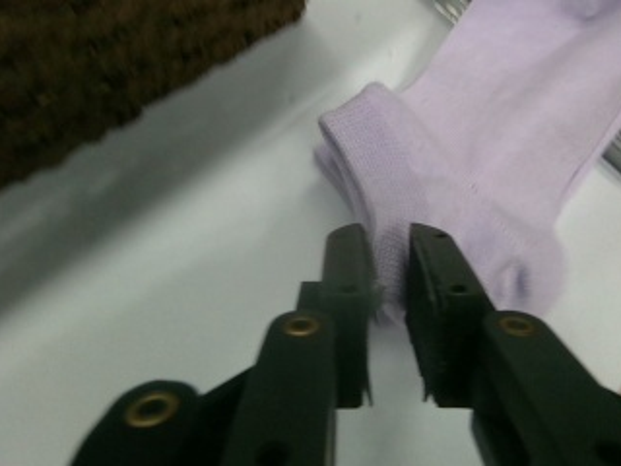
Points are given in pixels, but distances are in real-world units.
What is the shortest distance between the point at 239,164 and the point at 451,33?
0.10 metres

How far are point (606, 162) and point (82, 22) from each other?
0.643 feet

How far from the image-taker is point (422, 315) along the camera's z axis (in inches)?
3.17

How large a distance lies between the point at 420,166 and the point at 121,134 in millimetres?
99

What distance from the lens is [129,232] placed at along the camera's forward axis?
5.33 inches

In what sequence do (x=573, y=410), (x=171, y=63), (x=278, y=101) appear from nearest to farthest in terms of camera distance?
(x=573, y=410) → (x=171, y=63) → (x=278, y=101)

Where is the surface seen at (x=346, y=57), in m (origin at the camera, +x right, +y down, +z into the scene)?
(0.015, -0.072, 0.172)

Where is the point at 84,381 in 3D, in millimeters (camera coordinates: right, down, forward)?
(-61, 41, 120)

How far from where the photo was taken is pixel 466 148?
132 millimetres

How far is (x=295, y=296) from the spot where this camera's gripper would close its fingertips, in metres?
0.04

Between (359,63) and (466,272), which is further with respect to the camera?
(359,63)

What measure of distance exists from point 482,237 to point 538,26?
4.33 inches

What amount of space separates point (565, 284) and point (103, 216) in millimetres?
162

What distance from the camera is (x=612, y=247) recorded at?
158 millimetres

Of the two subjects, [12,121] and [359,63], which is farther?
[359,63]

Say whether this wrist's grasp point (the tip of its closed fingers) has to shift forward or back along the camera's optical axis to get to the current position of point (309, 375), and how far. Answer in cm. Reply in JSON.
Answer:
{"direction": "back", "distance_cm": 5.3}

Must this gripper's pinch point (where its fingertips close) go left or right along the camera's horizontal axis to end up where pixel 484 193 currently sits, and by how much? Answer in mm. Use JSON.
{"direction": "right", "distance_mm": 32}

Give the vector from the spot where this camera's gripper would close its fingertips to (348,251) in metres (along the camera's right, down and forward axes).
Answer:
(-0.011, -0.004, -0.022)

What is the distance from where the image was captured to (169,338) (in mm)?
127

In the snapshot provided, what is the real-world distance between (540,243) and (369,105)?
0.232 feet

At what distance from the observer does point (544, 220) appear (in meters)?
0.13

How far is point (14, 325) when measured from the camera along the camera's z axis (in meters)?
0.12

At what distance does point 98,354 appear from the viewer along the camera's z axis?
0.12m

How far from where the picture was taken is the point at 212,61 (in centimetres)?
15.1

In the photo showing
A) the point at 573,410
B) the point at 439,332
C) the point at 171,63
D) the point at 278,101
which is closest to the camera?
the point at 573,410

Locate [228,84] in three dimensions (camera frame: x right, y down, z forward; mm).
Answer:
(-30, -55, 159)

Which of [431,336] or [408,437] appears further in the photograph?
[408,437]
